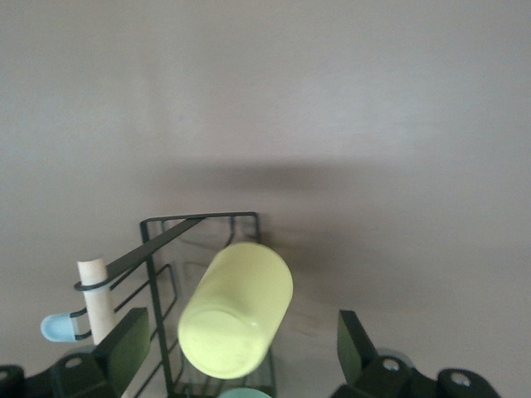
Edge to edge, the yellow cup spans 61 millimetres.
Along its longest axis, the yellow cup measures 104 millimetres.
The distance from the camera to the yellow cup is 197 millimetres.
